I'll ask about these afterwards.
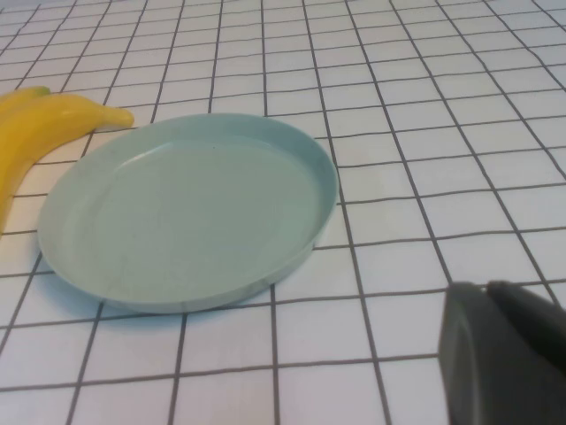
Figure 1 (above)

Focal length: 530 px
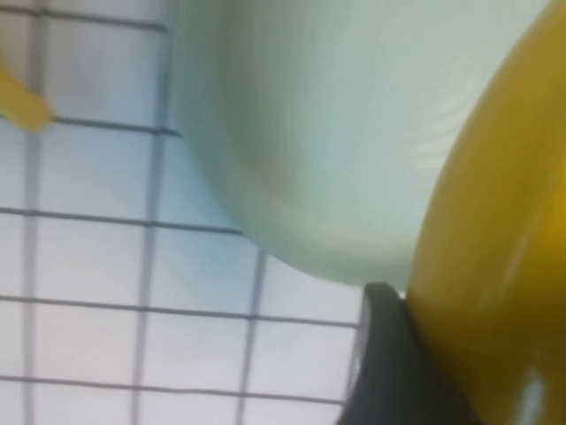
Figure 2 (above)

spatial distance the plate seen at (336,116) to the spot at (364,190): 3.4 centimetres
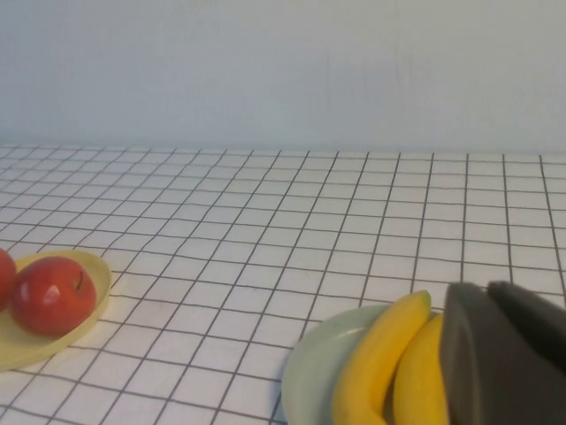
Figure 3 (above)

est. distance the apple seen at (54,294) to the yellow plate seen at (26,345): 8.8 centimetres
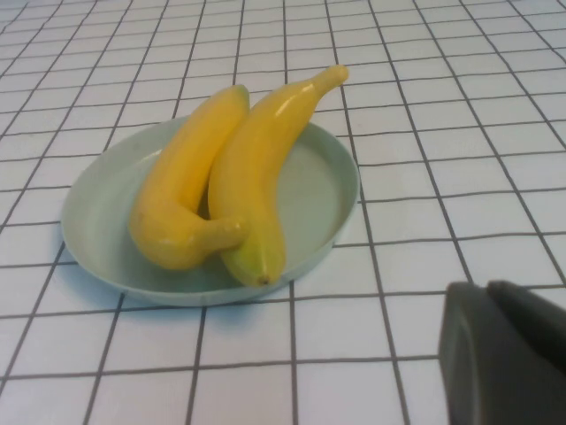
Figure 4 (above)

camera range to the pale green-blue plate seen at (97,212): 36.1 centimetres
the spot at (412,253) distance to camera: 31.6 centimetres
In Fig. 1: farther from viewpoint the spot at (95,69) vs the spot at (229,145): the spot at (95,69)
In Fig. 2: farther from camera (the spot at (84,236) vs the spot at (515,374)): the spot at (84,236)
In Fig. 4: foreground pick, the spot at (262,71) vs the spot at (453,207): the spot at (453,207)
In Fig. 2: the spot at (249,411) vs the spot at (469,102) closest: the spot at (469,102)
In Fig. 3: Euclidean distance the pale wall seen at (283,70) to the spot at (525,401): 75.1 centimetres
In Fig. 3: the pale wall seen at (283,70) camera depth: 78.0 centimetres
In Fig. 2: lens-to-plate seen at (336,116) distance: 22.2 centimetres
